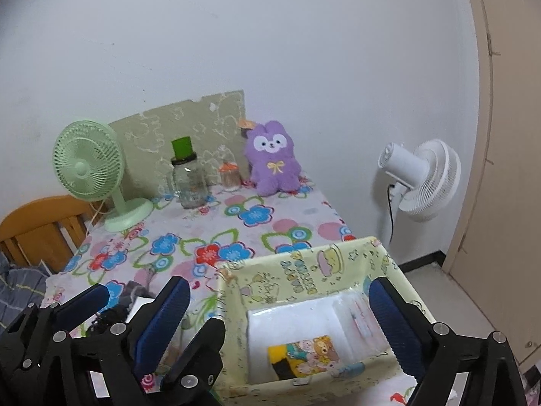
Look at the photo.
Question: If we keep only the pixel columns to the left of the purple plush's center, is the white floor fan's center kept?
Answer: no

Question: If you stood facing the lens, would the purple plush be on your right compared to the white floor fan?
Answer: yes

